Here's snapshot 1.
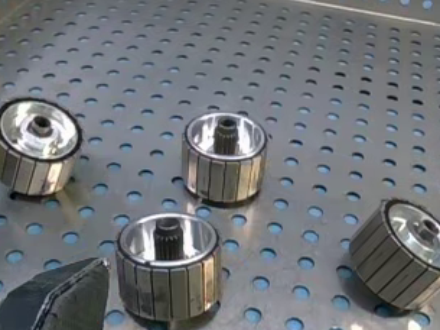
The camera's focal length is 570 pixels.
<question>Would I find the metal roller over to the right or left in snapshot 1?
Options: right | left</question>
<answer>right</answer>
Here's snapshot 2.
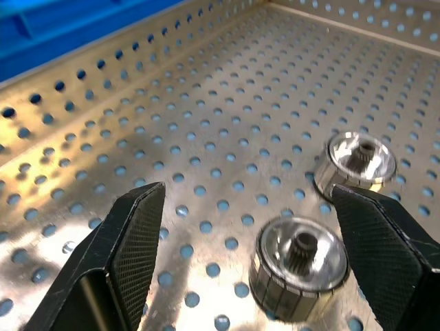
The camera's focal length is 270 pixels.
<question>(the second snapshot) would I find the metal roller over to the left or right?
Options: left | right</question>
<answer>right</answer>
